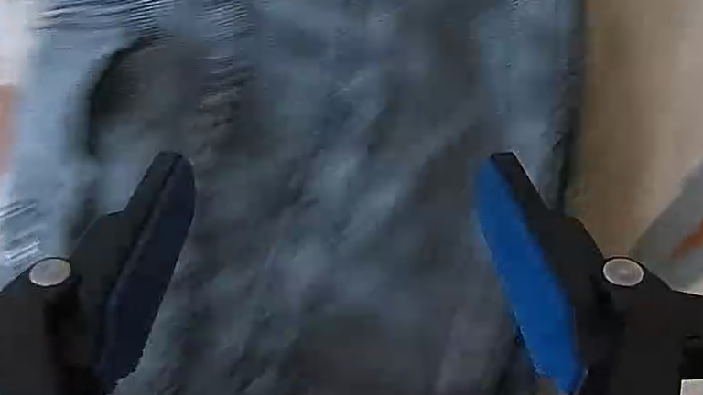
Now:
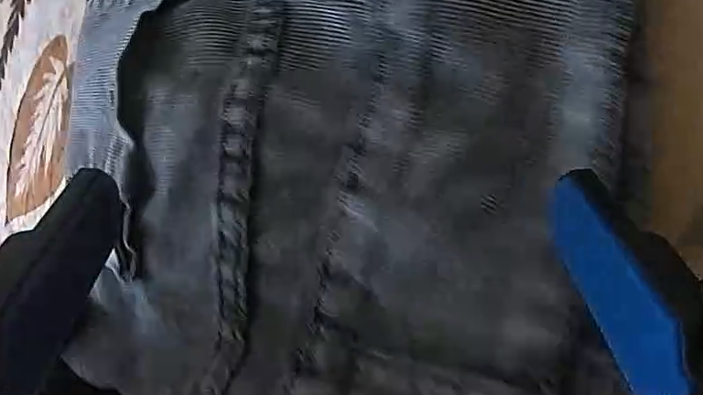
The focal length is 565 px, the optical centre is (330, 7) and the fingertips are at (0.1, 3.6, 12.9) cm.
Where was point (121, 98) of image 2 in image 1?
[73, 131]
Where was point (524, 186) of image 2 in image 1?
[462, 246]
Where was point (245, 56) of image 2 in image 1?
[204, 108]
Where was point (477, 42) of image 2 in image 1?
[426, 117]
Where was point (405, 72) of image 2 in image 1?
[357, 138]
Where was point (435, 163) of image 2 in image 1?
[379, 223]
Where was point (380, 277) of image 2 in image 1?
[322, 319]
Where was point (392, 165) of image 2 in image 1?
[339, 222]
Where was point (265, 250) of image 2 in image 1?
[213, 291]
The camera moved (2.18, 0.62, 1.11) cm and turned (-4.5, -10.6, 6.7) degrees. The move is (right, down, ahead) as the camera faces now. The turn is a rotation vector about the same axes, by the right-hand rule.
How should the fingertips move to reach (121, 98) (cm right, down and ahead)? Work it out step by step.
In image 1: (73, 131)
Lens distortion: too large to triangulate
Depth by eye ≈ 19.1 cm
Right of the camera ≈ -7.5 cm
Down from the camera ≈ 3.3 cm
From the fingertips = (right, down, depth) - fingertips = (-7.5, 3.3, 19.1) - (0.1, 3.6, 12.9) = (-7.6, -0.3, 6.2) cm
Between the fingers? no
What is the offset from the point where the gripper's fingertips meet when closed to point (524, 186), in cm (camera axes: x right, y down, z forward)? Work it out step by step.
In image 1: (462, 246)
Lens distortion: large, but it has little effect on this depth
With the camera's turn undone = (462, 246) rotated by (4.5, 10.6, -6.7) degrees = (599, 186)
Shift in x = 599 - 524 = 75 px
Pixels from centre = 599 - 330 = 269 px
Depth = (focal length · move right - pixels from centre · move ahead) / shift = (565 · 2.18 - 269 · 1.11) / 75 = (1231.7 - 298.59) / 75 = 933.11 / 75 = 12.4 cm
Right of the camera ≈ 4.6 cm
Down from the camera ≈ 4.3 cm
From the fingertips = (right, down, depth) - fingertips = (4.6, 4.3, 12.4) - (0.1, 3.6, 12.9) = (4.5, 0.7, -0.5) cm
Between the fingers? maybe
